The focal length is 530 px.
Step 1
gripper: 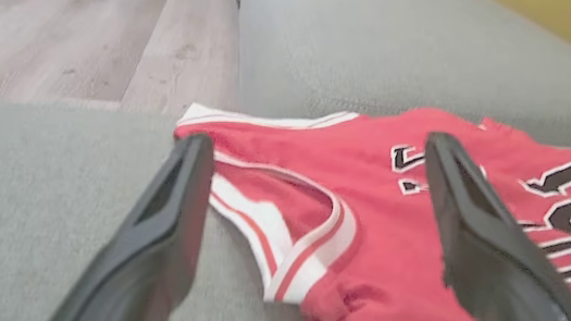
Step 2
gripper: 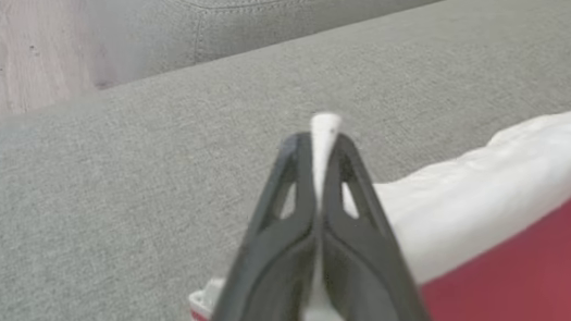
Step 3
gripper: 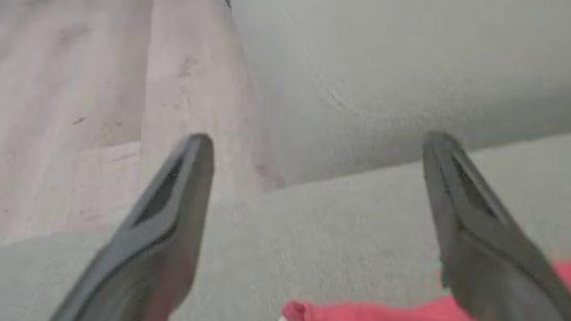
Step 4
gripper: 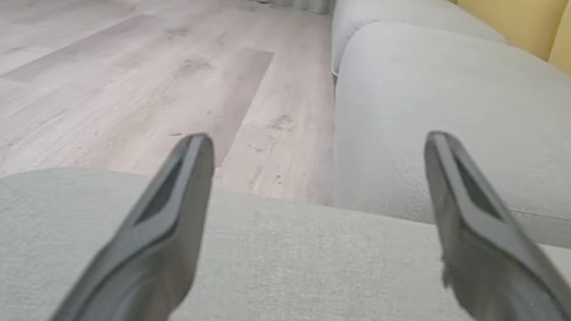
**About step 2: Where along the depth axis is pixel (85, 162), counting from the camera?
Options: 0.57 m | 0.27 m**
0.27 m

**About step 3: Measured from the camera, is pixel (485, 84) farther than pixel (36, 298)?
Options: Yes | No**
Yes

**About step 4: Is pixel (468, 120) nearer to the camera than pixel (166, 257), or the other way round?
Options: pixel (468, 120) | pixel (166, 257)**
pixel (166, 257)

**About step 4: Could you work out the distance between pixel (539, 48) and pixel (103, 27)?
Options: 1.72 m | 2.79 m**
1.72 m

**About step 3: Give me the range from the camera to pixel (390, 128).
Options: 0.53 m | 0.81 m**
0.53 m

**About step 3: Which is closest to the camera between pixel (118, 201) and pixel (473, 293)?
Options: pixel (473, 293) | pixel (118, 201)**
pixel (473, 293)

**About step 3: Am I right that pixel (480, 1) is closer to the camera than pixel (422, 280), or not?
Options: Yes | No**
No

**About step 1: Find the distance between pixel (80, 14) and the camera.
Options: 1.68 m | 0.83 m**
1.68 m

